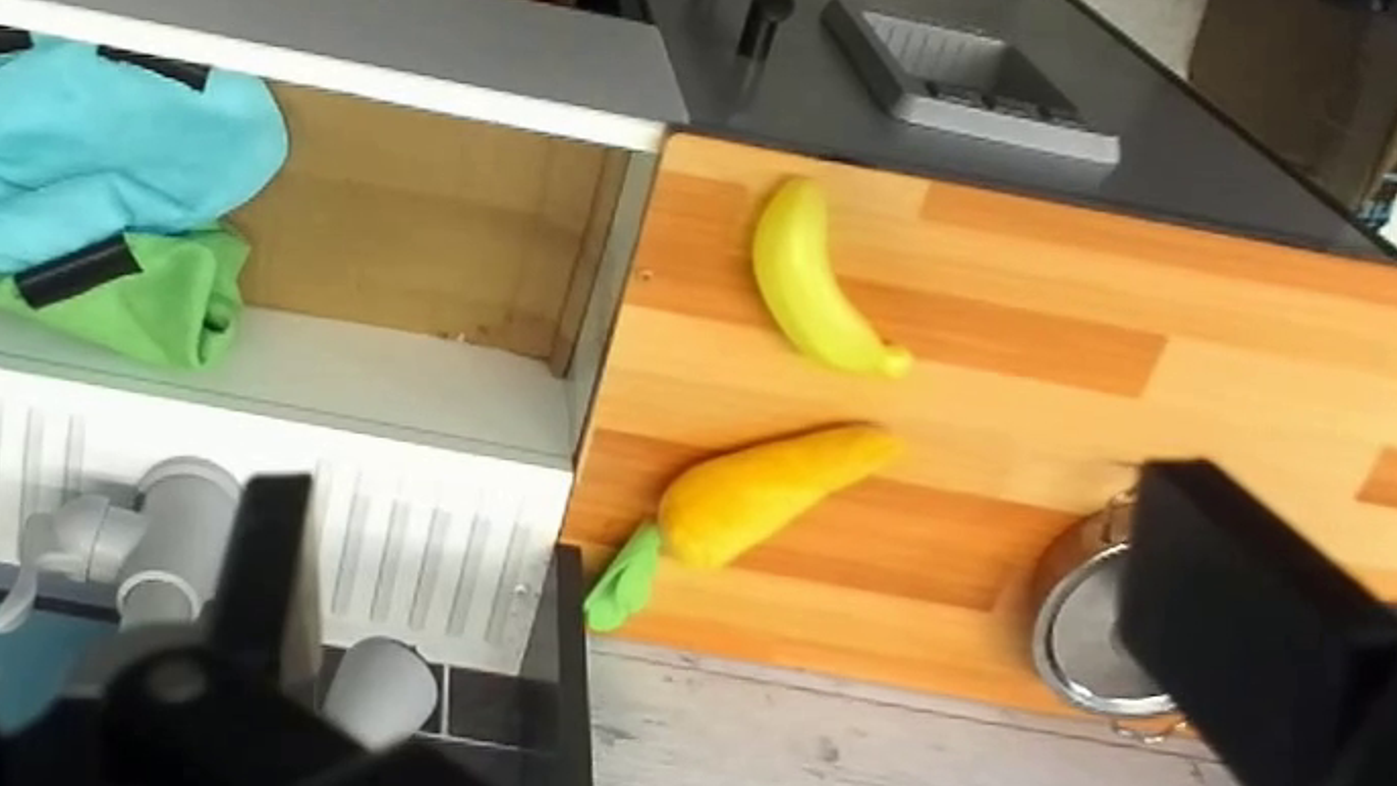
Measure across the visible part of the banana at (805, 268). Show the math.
Physical size ≈ 8.5 cm
Opposite edges: (769, 199), (859, 370)
Size in the image = √((859 − 769)² + (370 − 199)²) = 193 px
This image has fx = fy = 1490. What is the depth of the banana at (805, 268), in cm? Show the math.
Depth = focal length × physical size ÷ size in the image = 1490 × 8.5 ÷ 193 = 65.6 cm
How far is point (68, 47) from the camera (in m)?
0.676
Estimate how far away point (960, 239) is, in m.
0.618
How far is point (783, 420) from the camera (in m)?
0.662
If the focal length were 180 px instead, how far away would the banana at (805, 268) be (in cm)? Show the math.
Depth = focal length × physical size ÷ size in the image = 180 × 8.5 ÷ 193 = 7.9 cm
